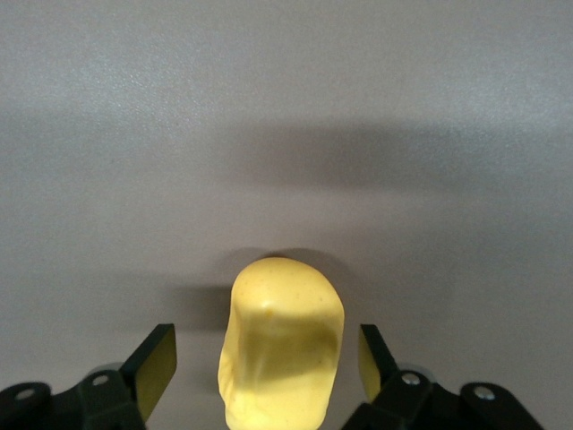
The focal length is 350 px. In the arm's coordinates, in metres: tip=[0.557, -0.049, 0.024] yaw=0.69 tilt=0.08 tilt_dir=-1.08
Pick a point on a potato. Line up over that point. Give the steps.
Potato: at (283, 341)
Spot straight below the gripper: (267, 350)
Offset right in the image: about 0.008 m
Offset up in the image: about 0.017 m
Image right, in the arm's axes = (cos(yaw), sin(yaw)) = (cos(0.69), sin(0.69)) = (0.771, 0.637)
Image up, in the arm's axes = (-sin(yaw), cos(yaw)) = (-0.637, 0.771)
Move = offset right * image right + offset up * image up = 0.008 * (0.771, 0.637) + 0.017 * (-0.637, 0.771) = (-0.005, 0.018) m
New position = tip + move = (0.557, -0.049) + (-0.005, 0.018) = (0.552, -0.031) m
Distance to move = sqrt((-0.005)^2 + 0.018^2) = 0.019 m
Lined up to begin with (within 0.02 m)? 0.019 < 0.02, so yes
